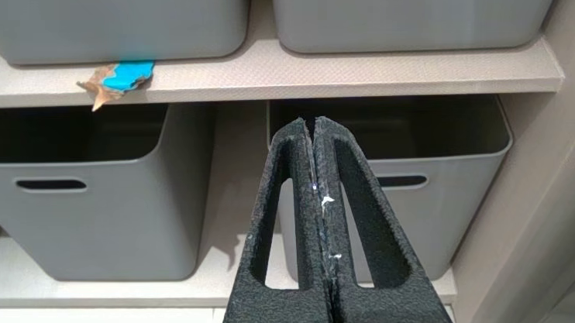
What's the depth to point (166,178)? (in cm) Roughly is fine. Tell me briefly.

Measured from the camera, point (166,178) is 58 cm away.

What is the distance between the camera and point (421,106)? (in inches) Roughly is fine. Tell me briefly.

Seen from the camera, point (421,106) lies at a depth of 31 in.

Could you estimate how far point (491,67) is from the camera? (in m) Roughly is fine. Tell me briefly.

Point (491,67) is at a depth of 0.45 m.

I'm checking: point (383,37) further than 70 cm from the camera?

Nope.

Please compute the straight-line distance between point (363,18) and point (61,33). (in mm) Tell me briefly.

A straight line from point (363,18) to point (61,33) would be 259 mm long.

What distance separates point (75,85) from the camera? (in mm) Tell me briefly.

The camera sees point (75,85) at a depth of 444 mm.

